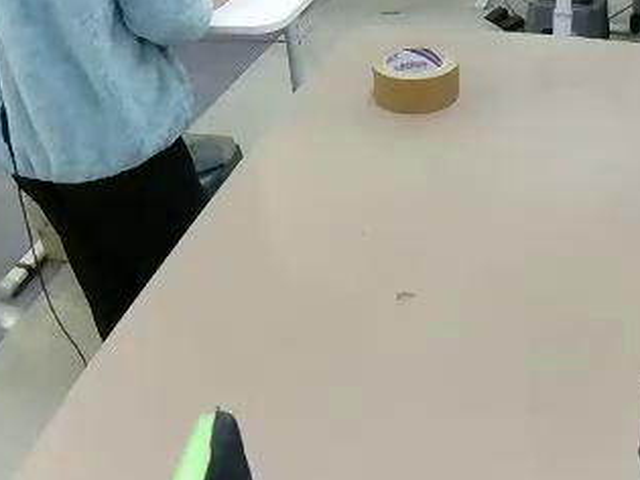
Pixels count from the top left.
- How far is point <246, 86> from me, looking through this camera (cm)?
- roughly 300.8cm
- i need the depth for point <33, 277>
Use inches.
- roughly 84.8in
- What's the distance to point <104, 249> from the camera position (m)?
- roughly 1.173m
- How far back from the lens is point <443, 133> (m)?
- roughly 0.844m
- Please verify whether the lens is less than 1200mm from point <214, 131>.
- no
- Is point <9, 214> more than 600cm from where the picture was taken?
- no
